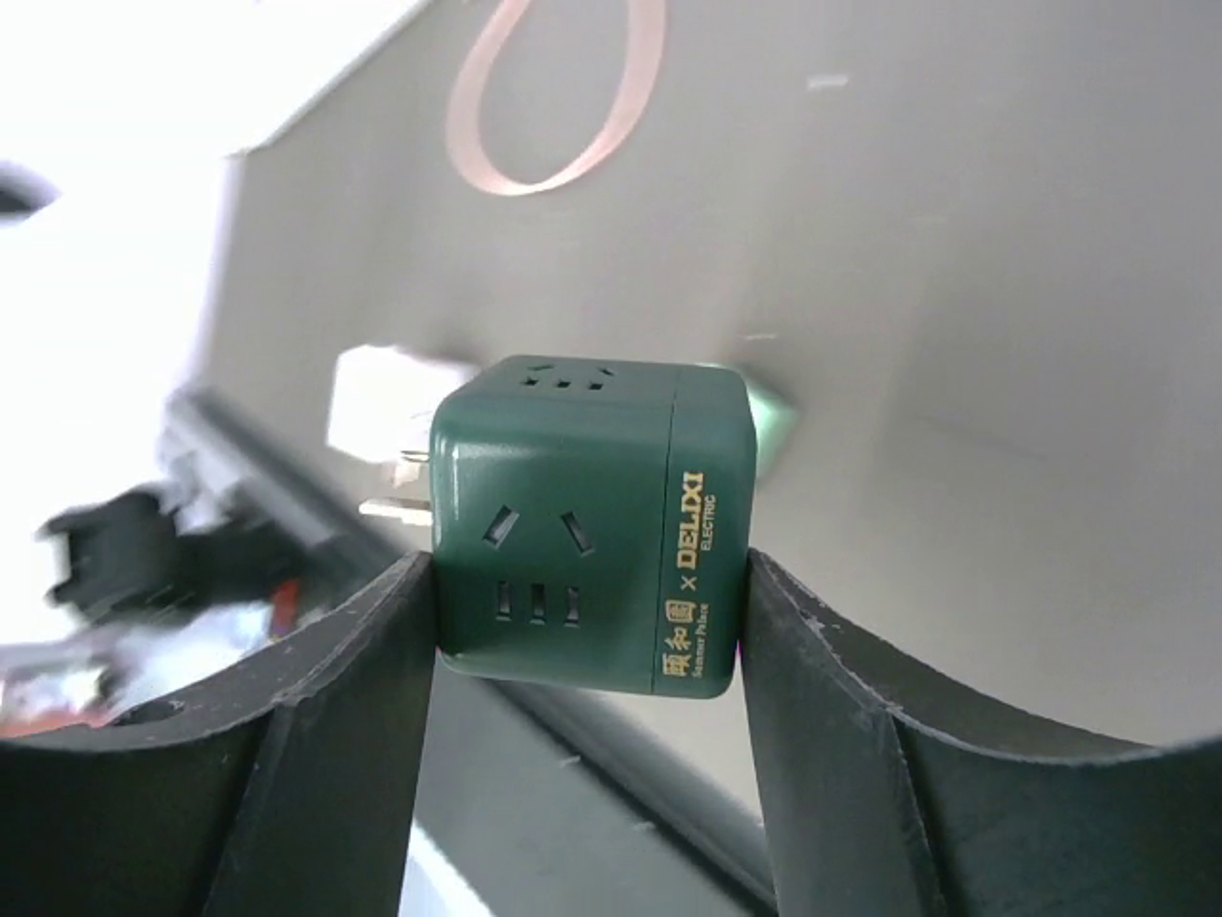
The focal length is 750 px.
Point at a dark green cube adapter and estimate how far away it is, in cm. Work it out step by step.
Location: (592, 482)
Endpoints: (433, 511), (747, 536)
Size in pixels = sqrt((747 - 433)^2 + (536 - 511)^2) = 315 px
Actual size ≈ 5.5 cm
Depth = focal length * actual size / size in pixels = 750 * 5.5 / 315 = 13.1 cm
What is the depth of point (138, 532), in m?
0.490
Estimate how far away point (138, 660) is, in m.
0.817
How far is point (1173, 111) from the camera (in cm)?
23.2
